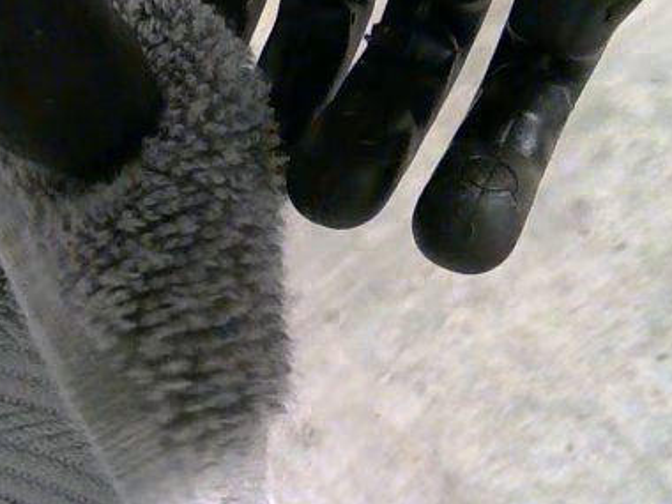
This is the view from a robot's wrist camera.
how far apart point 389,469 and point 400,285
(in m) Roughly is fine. approx 0.17 meters
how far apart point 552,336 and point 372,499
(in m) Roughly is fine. approx 0.23 meters
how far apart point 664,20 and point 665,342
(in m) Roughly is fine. approx 0.27 meters
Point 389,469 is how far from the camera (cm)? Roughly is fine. Depth: 67 centimeters.
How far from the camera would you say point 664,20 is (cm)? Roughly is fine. About 62 centimeters.
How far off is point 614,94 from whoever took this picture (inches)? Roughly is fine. Roughly 25 inches from the viewpoint.
